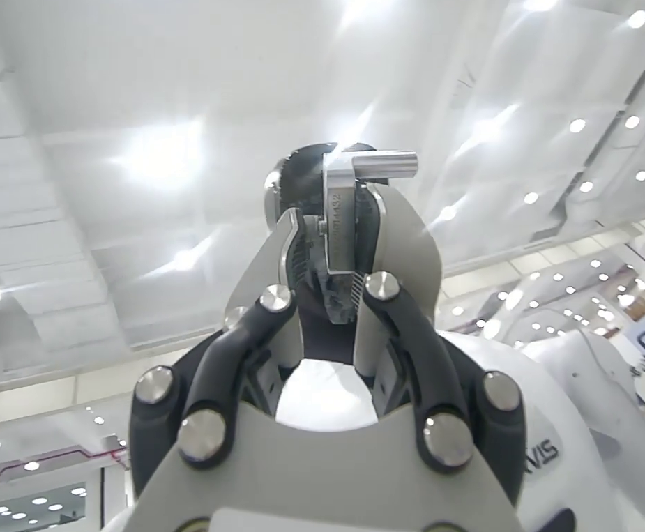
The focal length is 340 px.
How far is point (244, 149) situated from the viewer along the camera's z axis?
3832 millimetres

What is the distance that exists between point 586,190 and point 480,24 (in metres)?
3.66

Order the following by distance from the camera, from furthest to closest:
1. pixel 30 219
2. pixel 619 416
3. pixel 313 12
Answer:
pixel 30 219 > pixel 313 12 > pixel 619 416

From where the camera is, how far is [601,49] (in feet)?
12.34

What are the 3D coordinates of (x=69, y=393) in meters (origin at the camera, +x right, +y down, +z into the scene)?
(-3.465, 1.775, 4.752)

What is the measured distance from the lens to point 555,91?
13.354 ft

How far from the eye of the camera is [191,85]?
3246 mm

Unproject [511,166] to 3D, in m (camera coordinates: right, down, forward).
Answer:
(2.892, -1.476, 4.823)

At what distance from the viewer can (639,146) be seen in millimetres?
4951

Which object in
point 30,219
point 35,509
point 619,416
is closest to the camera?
point 619,416

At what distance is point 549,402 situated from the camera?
304mm

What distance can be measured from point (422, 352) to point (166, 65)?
3.95 m

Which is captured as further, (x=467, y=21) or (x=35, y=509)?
(x=35, y=509)

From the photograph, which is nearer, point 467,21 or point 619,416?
point 619,416

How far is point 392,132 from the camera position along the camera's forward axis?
402.8cm

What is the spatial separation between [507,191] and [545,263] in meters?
1.54

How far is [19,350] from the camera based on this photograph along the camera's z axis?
15.803 ft

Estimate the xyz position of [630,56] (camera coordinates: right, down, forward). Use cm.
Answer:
(415.8, -276.5, 389.2)

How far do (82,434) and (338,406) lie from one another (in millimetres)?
6262

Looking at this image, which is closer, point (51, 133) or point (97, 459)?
point (51, 133)

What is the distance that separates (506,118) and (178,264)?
16.103ft

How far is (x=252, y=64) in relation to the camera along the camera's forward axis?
126.88 inches

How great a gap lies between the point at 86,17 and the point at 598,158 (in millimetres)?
7066
